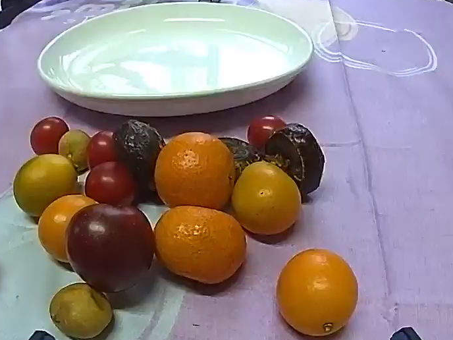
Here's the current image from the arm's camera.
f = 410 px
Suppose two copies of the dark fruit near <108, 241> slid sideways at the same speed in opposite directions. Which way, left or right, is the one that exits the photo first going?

left

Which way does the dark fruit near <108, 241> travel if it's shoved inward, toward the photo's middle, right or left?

right

